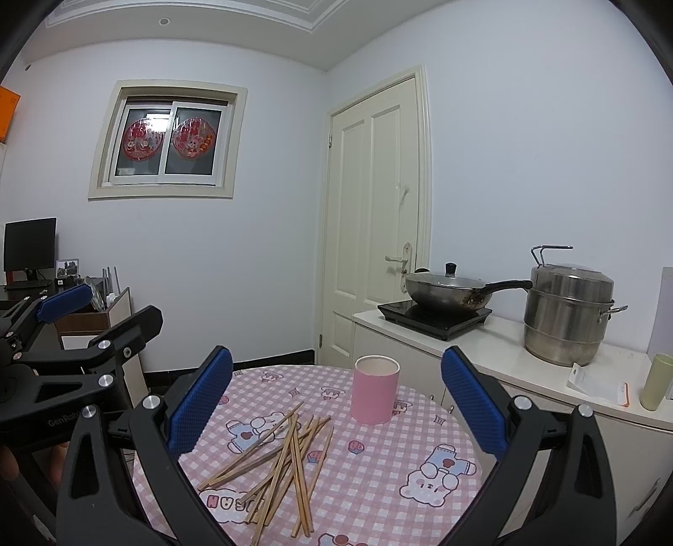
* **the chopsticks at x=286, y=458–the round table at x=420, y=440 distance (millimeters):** 222
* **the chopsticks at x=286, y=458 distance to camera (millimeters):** 315
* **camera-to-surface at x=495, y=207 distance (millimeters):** 881
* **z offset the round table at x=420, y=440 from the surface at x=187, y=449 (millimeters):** 293
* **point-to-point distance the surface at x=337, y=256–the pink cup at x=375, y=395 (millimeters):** 1428
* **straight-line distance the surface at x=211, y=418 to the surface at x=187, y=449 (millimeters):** 410
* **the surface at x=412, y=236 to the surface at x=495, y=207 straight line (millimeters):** 462
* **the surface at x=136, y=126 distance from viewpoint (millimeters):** 1180
